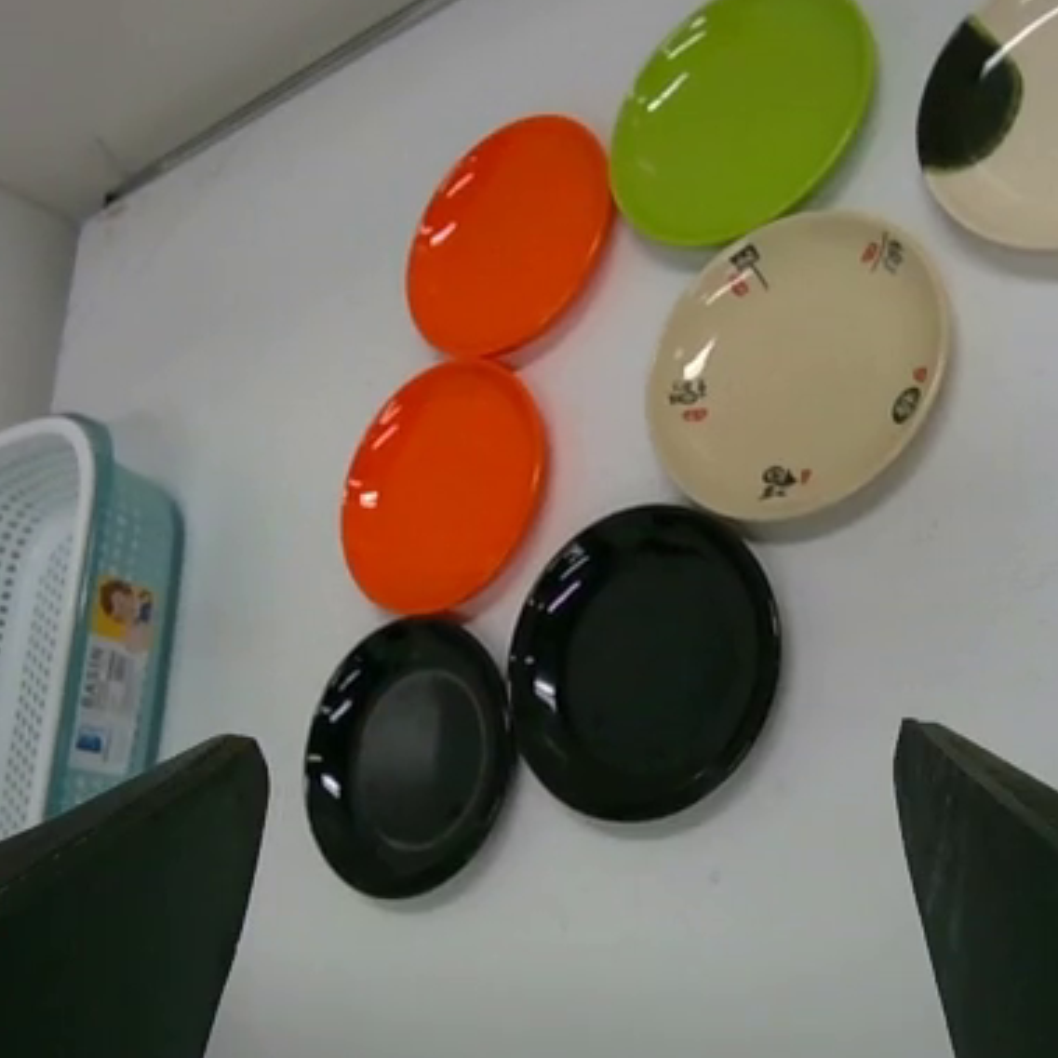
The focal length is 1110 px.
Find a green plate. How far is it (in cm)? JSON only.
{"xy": [738, 115], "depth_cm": 56.2}
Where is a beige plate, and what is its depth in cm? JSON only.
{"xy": [794, 381], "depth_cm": 51.2}
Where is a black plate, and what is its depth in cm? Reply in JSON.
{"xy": [646, 643], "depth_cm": 51.9}
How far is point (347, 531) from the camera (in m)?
0.650
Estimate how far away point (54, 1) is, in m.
0.772
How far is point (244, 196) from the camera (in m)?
0.829
